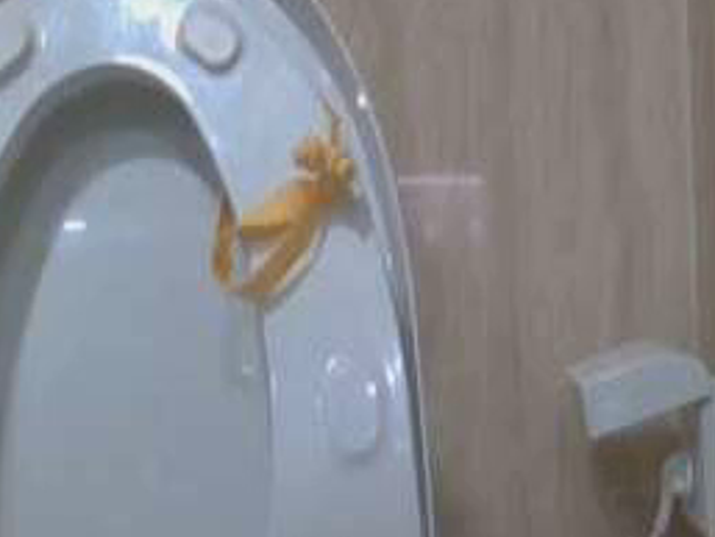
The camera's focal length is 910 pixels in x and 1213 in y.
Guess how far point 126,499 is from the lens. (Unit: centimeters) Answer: 58.6
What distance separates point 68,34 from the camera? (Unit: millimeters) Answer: 616
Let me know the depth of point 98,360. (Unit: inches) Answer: 23.7
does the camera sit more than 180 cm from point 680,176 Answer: no
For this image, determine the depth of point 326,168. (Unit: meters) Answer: 0.547
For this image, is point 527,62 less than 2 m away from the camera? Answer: yes
